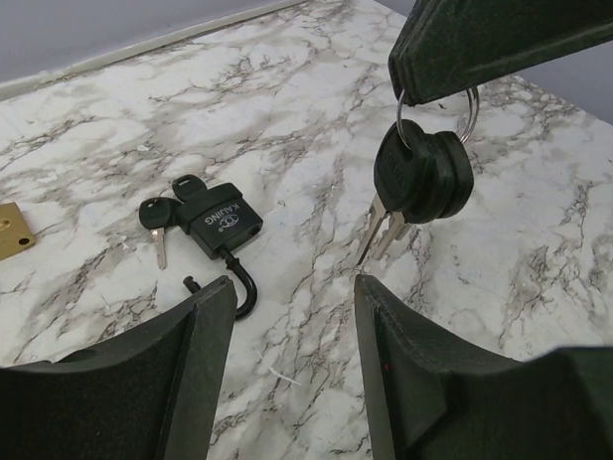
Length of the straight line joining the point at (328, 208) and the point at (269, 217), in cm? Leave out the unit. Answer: 5.7
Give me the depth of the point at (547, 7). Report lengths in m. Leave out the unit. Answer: 0.087
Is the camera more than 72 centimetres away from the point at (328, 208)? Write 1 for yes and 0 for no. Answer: 0
